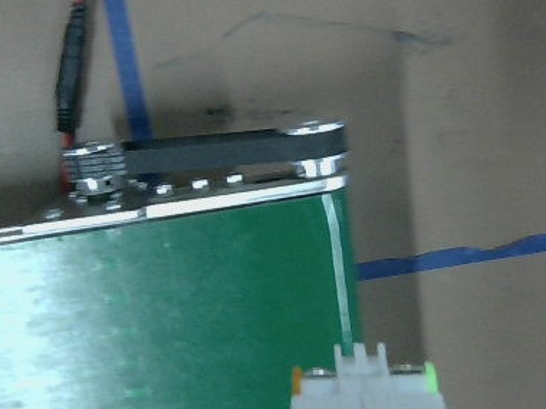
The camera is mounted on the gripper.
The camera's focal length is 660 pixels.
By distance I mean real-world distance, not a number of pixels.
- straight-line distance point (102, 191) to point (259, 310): 8.4 centimeters
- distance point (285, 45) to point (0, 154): 14.6 centimeters
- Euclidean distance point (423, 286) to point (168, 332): 13.6 centimeters
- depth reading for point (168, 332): 28.3 centimeters
